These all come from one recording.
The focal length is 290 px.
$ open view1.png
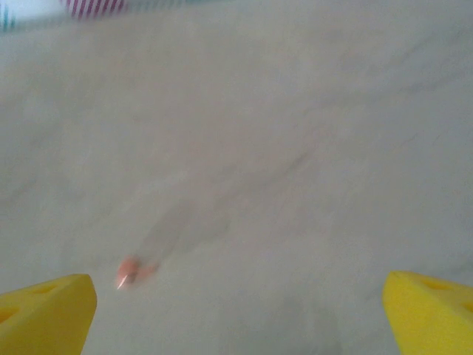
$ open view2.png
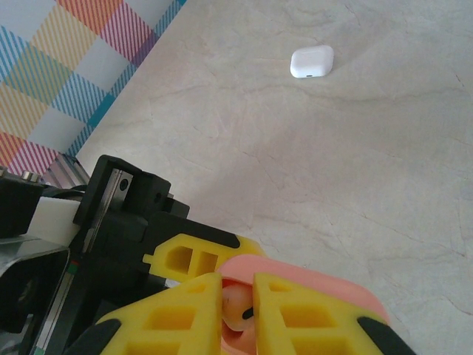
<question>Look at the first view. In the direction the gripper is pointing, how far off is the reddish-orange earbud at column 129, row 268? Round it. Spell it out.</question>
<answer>twelve centimetres</answer>
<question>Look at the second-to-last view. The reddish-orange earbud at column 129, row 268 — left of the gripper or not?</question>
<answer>yep</answer>
